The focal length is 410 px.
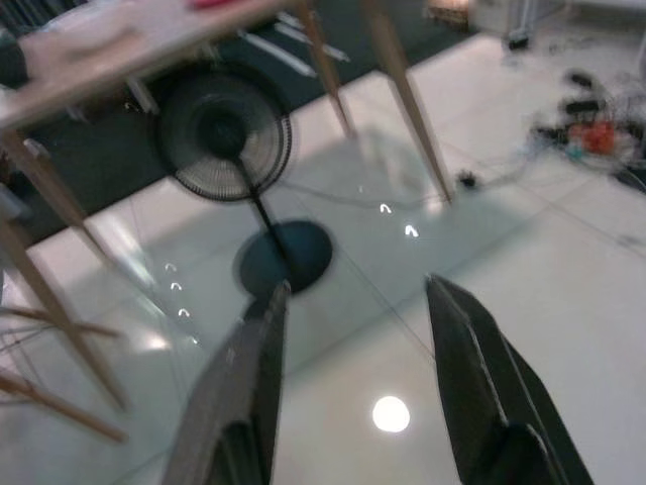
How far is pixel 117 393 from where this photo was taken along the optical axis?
42.95 inches

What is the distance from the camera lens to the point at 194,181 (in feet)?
3.135

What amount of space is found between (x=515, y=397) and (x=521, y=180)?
1.321 metres

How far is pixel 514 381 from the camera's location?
7.4 cm

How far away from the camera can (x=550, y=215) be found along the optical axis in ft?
3.709

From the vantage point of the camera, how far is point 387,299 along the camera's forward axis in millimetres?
1102

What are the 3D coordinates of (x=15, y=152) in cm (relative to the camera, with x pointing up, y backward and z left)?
(20.3, -92.5, 70.6)

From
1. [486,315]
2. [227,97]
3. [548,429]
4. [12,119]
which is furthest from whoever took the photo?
[227,97]

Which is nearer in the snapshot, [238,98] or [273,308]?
[273,308]

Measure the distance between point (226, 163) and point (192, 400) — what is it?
93.4 centimetres

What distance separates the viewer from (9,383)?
0.894 meters

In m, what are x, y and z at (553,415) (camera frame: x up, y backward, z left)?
(-0.029, -0.069, -0.038)

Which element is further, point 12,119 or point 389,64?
point 389,64

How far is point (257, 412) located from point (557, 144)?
1464 mm

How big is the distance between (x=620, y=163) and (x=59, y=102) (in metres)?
1.389

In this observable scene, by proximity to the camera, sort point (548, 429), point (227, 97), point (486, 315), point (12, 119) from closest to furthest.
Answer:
point (548, 429)
point (486, 315)
point (12, 119)
point (227, 97)

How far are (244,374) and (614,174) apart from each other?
4.532 ft

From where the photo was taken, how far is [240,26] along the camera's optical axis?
734 millimetres

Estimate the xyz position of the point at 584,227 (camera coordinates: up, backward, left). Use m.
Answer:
(0.036, -1.070, -0.674)

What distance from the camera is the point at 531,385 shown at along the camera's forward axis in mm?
73

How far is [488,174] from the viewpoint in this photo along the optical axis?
1.304 meters

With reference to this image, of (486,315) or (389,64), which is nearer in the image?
(486,315)

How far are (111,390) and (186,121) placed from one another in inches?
28.50
